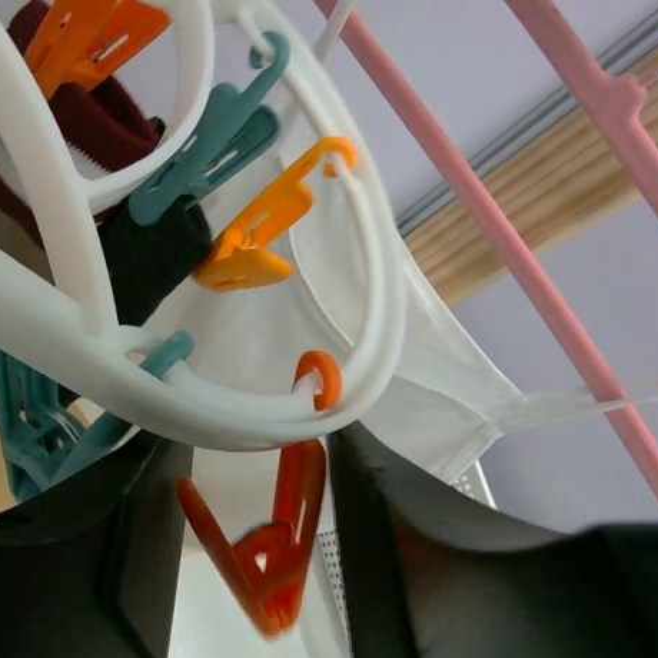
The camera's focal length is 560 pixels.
Which thirds line could the white garment seen at x=436, y=364 reach without crossing the centre of the frame: right or left?

right

Suppose the image is mirrored across its horizontal midline. Is the white garment seen at x=436, y=364 then right or left of centre?

right

